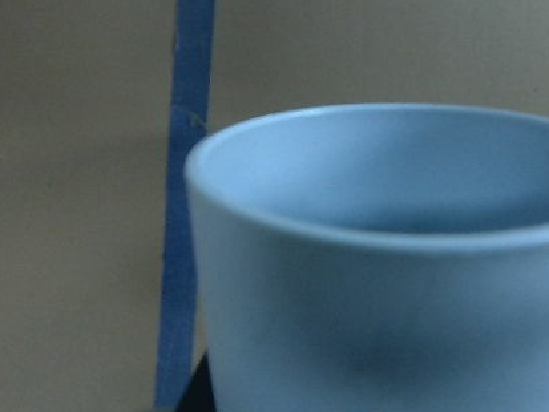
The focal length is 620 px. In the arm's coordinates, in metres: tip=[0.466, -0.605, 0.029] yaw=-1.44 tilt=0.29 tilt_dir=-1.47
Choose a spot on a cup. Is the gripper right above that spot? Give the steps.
Cup: pixel (416, 278)
Going straight down, the gripper lands at: (356, 310)
Error right in the image ≈ -0.015 m (as if seen from straight overhead; perspective puts the point's pixel right of the landing spot)
Error up in the image ≈ 0.040 m
Image right, in the arm's axes = (cos(yaw), sin(yaw)) = (cos(-1.44), sin(-1.44)) = (0.130, -0.991)
Image up, in the arm's axes = (-sin(yaw), cos(yaw)) = (0.991, 0.130)
Move = error right · image right + error up · image up = -0.015 · (0.130, -0.991) + 0.040 · (0.991, 0.130) = (0.038, 0.020) m
New position = tip + move = (0.466, -0.605) + (0.038, 0.020) = (0.504, -0.585) m
Distance to move = √(0.038² + 0.020²) = 0.043 m
Lined up (within 0.02 m)? 0.043 ≥ 0.02, so no
